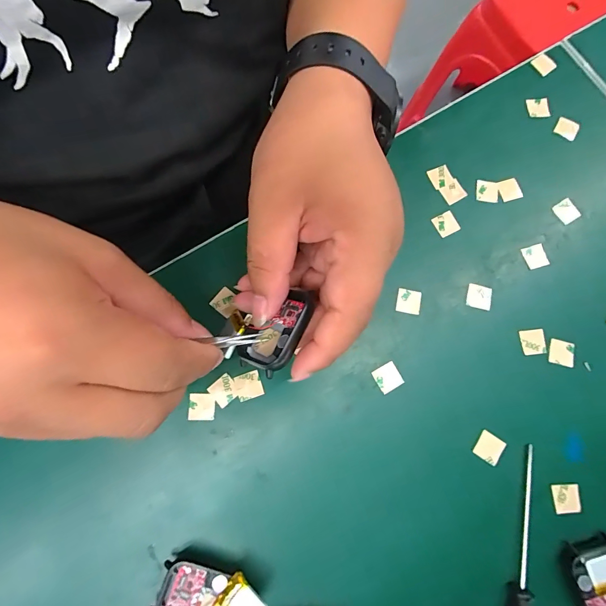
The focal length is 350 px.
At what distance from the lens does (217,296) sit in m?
0.226

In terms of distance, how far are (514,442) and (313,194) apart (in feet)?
0.617

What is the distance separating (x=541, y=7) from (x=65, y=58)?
3.002ft

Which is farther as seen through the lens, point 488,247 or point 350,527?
point 488,247

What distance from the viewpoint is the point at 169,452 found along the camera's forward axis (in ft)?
0.678

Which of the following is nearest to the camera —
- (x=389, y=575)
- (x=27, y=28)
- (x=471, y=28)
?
(x=27, y=28)

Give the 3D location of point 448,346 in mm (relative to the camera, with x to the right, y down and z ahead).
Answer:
(93, 28, 226)

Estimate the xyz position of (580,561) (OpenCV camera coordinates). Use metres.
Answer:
(0.155, 0.144, 0.198)

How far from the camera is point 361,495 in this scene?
0.690 ft

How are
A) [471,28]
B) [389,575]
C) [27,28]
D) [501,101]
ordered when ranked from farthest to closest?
[471,28]
[501,101]
[389,575]
[27,28]

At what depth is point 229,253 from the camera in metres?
0.228

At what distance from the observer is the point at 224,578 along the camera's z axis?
7.37 inches

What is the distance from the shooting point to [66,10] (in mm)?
162

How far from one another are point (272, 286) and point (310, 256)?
0.120 feet

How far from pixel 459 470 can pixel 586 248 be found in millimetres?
174

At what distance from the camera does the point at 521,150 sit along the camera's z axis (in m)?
0.259

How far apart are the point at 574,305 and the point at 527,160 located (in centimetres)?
11.0

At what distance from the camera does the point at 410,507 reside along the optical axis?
0.683 feet

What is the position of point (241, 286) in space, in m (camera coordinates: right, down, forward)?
(-0.036, -0.010, 0.203)

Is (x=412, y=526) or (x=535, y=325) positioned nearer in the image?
(x=412, y=526)

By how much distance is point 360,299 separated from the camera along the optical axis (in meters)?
0.153

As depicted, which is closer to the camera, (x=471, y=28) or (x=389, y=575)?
(x=389, y=575)

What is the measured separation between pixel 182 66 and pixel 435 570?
0.331 meters
